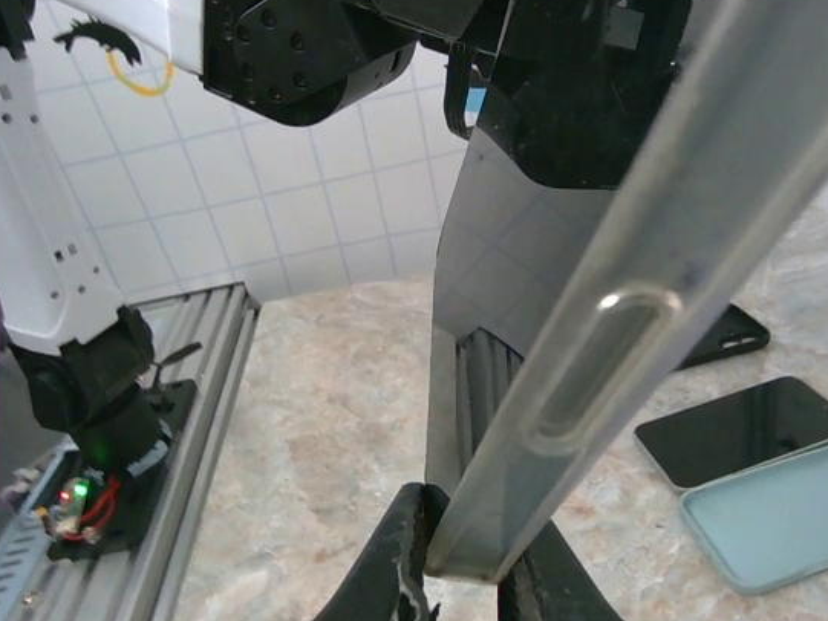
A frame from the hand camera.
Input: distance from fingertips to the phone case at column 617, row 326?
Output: Around 56 mm, I'd say.
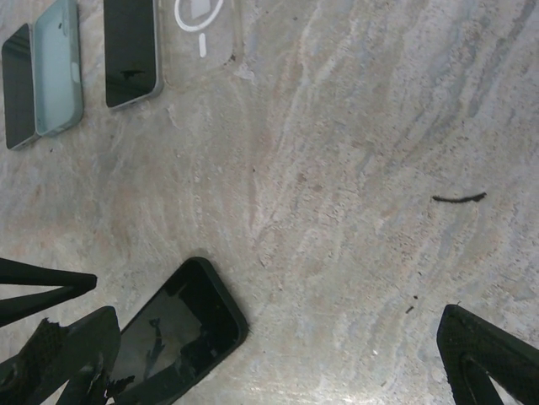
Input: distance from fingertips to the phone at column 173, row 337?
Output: Around 188 mm, I'd say.
